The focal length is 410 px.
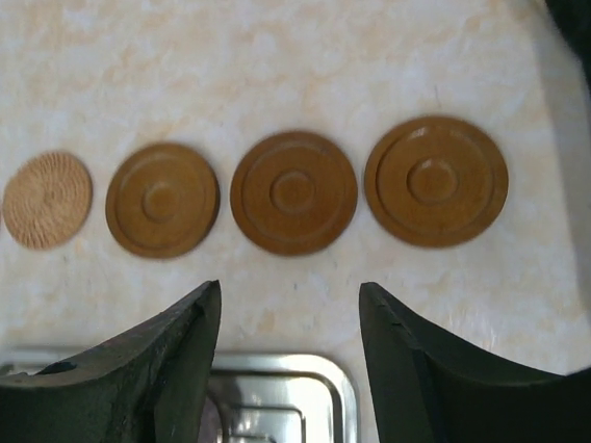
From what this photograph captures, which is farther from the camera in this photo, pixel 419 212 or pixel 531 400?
pixel 419 212

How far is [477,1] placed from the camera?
0.352 m

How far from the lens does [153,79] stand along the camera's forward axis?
0.405 meters

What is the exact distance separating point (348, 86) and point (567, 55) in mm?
178

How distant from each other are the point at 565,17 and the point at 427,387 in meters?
0.339

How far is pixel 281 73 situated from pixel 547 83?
0.224 meters

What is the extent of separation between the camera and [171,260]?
0.365 m

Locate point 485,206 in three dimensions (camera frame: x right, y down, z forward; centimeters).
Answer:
(14.5, -1.1, 30.8)

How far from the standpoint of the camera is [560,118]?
32.0 cm

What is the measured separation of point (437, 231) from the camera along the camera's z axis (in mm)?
314

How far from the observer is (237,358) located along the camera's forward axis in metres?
0.331

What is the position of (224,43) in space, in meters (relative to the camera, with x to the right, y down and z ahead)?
(-0.069, -0.172, 0.396)

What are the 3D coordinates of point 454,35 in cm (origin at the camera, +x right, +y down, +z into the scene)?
(13.7, -16.0, 35.1)

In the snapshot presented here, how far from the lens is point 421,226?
317mm

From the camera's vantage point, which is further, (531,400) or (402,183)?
(402,183)

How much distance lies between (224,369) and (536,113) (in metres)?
0.327

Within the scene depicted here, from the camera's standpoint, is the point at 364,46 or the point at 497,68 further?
the point at 364,46

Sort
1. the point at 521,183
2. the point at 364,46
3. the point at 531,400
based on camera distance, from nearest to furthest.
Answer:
1. the point at 531,400
2. the point at 521,183
3. the point at 364,46

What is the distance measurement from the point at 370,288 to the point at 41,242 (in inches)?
14.87

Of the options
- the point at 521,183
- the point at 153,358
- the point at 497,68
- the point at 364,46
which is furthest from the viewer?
the point at 364,46

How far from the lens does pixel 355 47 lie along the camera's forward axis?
0.367 meters

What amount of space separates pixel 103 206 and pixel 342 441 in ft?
0.975

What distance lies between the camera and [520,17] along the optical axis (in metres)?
0.342
